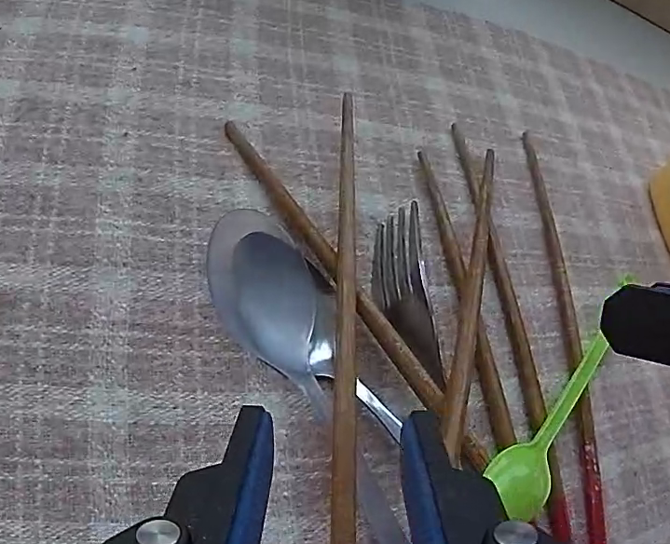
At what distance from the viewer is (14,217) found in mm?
168

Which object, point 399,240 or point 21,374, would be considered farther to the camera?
point 399,240

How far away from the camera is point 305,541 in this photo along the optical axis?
0.525 ft

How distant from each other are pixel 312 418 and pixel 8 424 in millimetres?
94

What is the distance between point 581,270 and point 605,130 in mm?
125

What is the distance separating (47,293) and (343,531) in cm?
11.4

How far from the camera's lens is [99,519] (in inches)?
5.53

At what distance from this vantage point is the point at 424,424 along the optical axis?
0.111 metres

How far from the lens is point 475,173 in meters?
0.259

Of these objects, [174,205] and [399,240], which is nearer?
[174,205]

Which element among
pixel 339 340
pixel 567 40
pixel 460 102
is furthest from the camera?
pixel 567 40

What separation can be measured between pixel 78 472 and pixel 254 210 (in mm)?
108

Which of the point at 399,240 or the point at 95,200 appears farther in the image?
the point at 399,240

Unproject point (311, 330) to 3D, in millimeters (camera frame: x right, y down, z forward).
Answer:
(-8, 19, 186)

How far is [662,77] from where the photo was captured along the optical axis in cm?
43.1

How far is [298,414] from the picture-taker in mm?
178

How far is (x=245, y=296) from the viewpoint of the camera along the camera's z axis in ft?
0.596

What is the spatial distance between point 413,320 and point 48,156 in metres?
0.142

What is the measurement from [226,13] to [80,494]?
211 mm

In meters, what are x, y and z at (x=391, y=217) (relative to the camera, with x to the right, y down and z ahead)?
(0.022, -0.022, 0.226)

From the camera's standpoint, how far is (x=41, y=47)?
0.653 feet

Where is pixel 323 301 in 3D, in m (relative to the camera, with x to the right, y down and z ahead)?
(-0.004, 0.010, 0.191)

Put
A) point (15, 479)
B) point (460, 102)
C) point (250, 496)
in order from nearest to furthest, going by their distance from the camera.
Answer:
point (250, 496) < point (15, 479) < point (460, 102)
